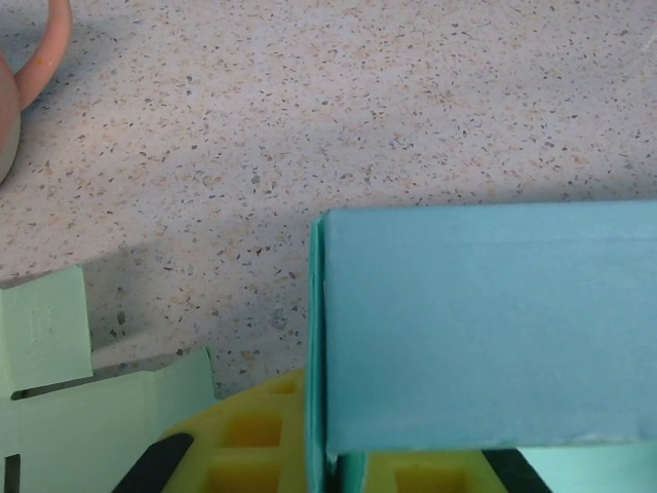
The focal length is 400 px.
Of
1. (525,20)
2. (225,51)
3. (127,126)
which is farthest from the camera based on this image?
(525,20)

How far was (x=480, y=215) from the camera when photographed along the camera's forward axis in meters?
0.063

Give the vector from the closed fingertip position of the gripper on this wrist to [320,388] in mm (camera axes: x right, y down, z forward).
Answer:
(-2, -14, -37)

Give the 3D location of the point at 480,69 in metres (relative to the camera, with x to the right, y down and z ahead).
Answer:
(0.091, -0.105, 0.236)

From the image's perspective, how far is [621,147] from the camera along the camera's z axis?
21.0cm

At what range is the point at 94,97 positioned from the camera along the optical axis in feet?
0.721

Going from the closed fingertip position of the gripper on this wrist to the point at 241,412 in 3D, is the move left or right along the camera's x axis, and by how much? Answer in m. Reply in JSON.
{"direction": "left", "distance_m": 0.017}

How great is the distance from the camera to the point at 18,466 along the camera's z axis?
0.447 feet

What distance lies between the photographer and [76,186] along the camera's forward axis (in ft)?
0.628

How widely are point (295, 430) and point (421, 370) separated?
0.025 metres

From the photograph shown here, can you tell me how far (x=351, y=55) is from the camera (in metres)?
0.239

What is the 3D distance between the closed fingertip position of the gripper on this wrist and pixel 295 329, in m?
0.069

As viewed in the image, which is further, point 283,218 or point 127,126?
point 127,126

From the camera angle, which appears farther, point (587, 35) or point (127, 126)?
point (587, 35)

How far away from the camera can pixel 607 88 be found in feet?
0.757

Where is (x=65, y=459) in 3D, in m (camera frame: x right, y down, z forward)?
(-0.091, 0.074, 0.137)

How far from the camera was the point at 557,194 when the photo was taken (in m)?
0.194

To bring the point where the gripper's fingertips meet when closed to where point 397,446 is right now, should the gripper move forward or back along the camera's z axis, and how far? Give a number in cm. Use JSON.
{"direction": "back", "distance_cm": 4.1}

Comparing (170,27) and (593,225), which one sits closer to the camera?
(593,225)

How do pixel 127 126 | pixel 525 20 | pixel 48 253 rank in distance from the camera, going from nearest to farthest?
pixel 48 253 < pixel 127 126 < pixel 525 20

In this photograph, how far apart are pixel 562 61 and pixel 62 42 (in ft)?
0.902

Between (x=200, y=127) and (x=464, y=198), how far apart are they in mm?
140

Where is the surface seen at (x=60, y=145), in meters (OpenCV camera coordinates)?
(-0.138, -0.052, 0.203)

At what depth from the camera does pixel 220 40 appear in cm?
24.4

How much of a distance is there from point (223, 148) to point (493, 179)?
5.39 inches

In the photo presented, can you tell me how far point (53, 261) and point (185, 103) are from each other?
0.346 ft

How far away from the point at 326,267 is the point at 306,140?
0.520 feet
